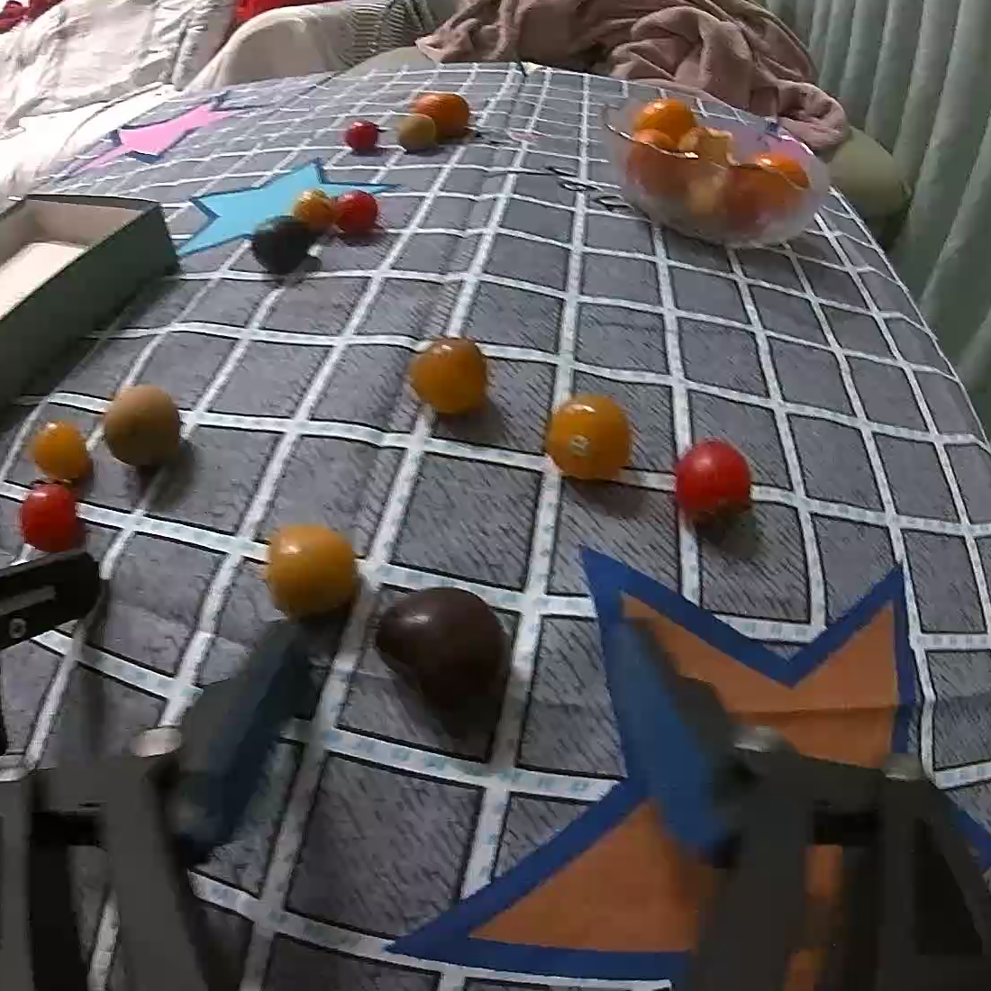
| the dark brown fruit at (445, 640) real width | 2.6 cm |
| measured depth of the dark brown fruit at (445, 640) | 10.6 cm |
